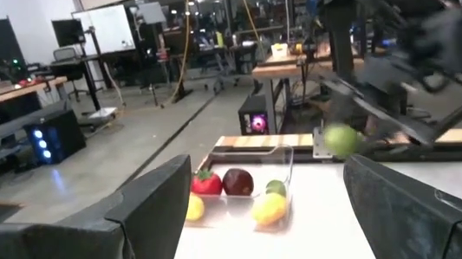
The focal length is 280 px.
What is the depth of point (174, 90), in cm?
474.2
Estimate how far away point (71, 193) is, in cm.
240.0
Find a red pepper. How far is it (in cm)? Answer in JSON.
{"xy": [207, 182], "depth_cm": 60.9}
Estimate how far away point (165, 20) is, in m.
4.456
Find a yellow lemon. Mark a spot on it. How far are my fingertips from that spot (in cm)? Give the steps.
Where the fingertips would meet: at (268, 168), depth ≈ 11.0 cm
Yellow lemon: at (269, 210), depth ≈ 52.2 cm
Ahead = object depth − fingertip depth = 52.2 − 11.0 = 41.2 cm
Right of the fingertips ≈ 4.0 cm
Down from the fingertips ≈ 15.1 cm
Distance = √(ahead² + right² + down²) = √(41.2² + 4.0² + 15.1²) = 44.1 cm
